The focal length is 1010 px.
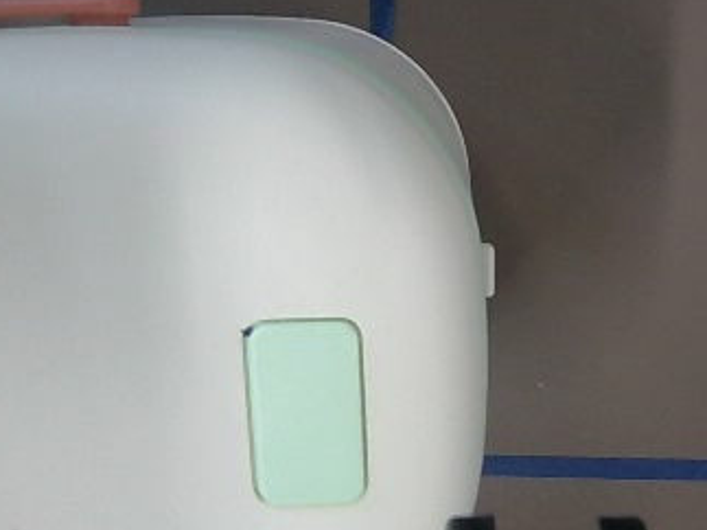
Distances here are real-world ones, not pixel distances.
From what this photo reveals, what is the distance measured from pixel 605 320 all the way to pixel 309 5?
0.173m

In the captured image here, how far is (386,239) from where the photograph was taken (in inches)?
8.75

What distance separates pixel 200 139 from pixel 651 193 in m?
0.230

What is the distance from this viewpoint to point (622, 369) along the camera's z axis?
414mm

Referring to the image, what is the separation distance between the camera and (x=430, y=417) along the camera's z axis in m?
0.233

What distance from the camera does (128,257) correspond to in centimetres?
22.2

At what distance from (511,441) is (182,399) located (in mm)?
230

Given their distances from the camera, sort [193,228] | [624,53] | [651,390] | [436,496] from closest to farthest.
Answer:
[193,228], [436,496], [624,53], [651,390]

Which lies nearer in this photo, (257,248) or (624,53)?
(257,248)

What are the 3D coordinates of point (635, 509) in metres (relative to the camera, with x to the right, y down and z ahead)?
(0.122, 0.106, 0.432)

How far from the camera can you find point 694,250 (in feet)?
1.299

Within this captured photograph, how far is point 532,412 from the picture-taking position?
425 mm

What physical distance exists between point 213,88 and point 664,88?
221 millimetres

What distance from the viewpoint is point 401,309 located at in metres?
0.225

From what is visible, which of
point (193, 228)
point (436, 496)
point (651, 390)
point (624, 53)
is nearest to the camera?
point (193, 228)

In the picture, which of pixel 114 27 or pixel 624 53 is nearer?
pixel 114 27

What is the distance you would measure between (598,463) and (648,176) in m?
0.126

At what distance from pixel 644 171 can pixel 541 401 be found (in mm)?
106

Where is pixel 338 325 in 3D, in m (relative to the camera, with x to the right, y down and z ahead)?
(-0.003, 0.013, 0.223)

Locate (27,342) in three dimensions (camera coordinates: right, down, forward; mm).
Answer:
(-70, 16, 229)

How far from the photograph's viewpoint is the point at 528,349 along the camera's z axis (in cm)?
41.7

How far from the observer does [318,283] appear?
22.2 centimetres

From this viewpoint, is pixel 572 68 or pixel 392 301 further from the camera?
pixel 572 68
